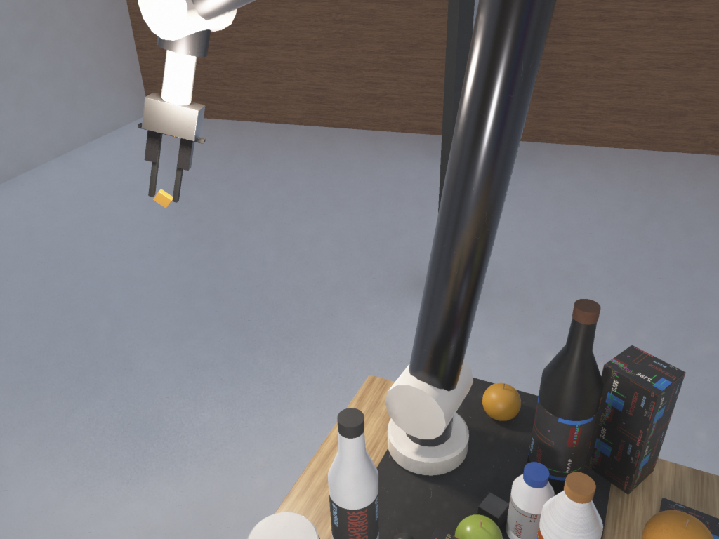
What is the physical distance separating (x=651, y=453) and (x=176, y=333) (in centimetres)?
175.8

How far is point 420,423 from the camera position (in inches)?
33.02

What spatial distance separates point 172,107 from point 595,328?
67.3 cm

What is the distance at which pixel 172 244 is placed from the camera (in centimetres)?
283.2

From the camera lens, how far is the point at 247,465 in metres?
1.670

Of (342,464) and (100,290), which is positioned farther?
(100,290)

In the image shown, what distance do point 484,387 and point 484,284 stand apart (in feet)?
4.792

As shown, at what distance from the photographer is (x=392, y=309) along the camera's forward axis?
2319 mm

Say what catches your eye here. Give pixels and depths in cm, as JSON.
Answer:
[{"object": "bottle", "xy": [528, 501], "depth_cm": 73.6}]

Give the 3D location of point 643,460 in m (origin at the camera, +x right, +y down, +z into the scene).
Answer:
(0.389, 0.261, 0.819)

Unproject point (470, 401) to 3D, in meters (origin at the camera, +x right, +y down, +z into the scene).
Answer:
(0.186, 0.223, 1.009)

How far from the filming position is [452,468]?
0.878 m

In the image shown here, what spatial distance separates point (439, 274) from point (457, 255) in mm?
38

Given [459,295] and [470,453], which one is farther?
[470,453]

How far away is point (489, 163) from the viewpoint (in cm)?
63.2

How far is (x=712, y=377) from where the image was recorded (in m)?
1.943

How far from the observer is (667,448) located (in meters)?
1.691

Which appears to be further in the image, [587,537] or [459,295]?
[459,295]
